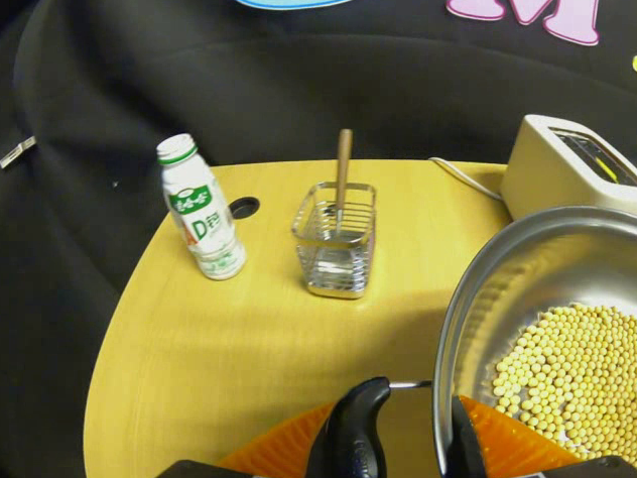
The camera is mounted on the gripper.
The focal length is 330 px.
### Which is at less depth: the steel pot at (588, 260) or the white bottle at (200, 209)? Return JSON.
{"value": "steel pot"}

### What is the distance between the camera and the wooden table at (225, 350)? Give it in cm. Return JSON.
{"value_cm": 32.9}

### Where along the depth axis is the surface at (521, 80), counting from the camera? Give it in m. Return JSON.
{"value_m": 0.518}

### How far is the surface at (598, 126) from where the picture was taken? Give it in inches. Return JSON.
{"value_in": 22.1}

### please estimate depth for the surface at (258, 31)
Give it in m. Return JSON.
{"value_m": 0.477}

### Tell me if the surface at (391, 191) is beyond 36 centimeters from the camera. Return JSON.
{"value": true}

